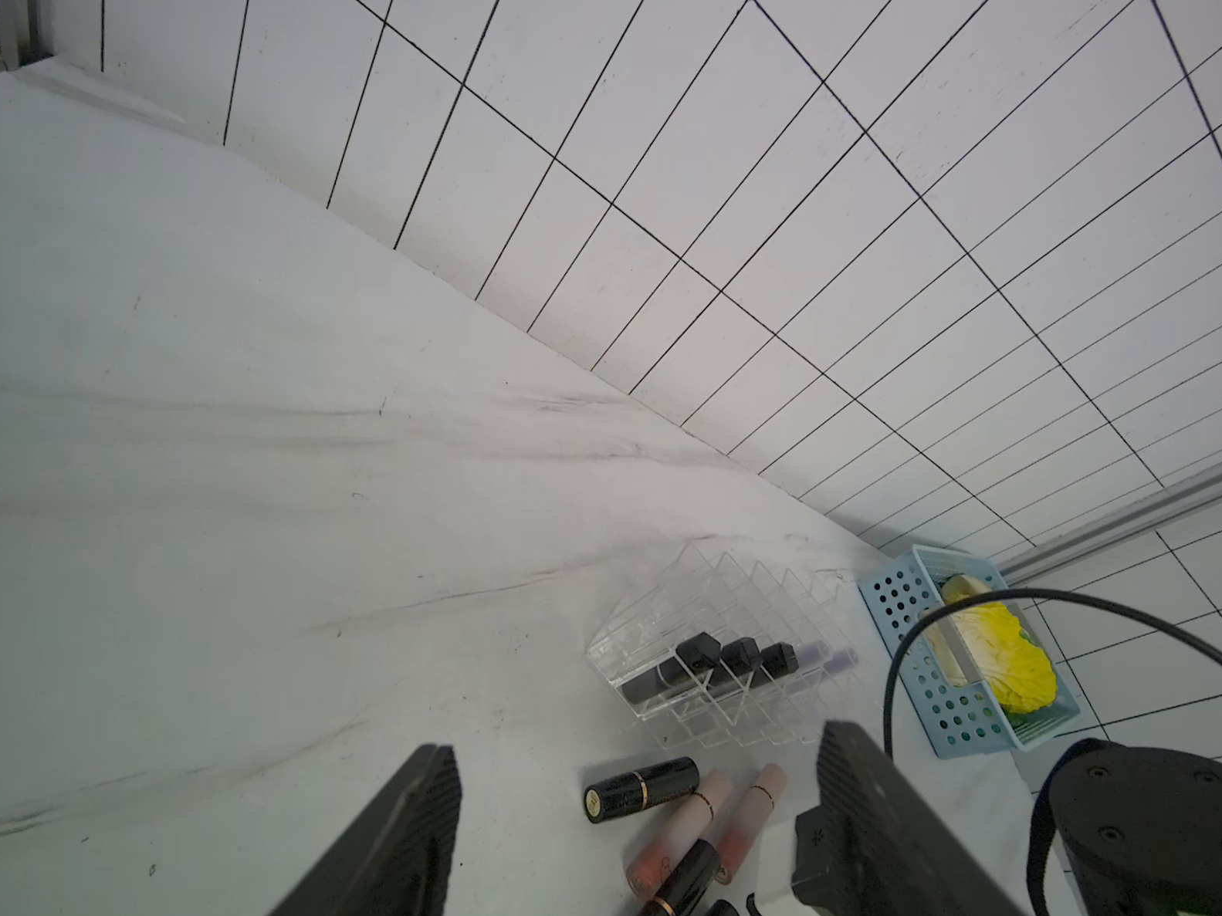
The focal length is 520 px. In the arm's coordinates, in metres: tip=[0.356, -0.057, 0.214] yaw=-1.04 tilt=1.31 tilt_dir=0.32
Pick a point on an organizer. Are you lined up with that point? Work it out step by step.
Organizer: pixel (724, 599)
Where the gripper would land if lowered vertically: (309, 888)
Error right in the picture ≈ 0.271 m
Error up in the picture ≈ 0.212 m
Picture right, in the arm's axes = (cos(yaw), sin(yaw)) = (cos(-1.04), sin(-1.04)) = (0.506, -0.862)
Picture up, in the arm's axes = (-sin(yaw), cos(yaw)) = (0.862, 0.506)
Move = error right × picture right + error up × picture up = 0.271 × (0.506, -0.862) + 0.212 × (0.862, 0.506) = (0.320, -0.126) m
Goal = tip + move = (0.356, -0.057) + (0.320, -0.126) = (0.676, -0.183) m
Length of the move = √(0.320² + (-0.126)²) = 0.344 m
Lined up (within 0.02 m)? 0.344 ≥ 0.02, so no
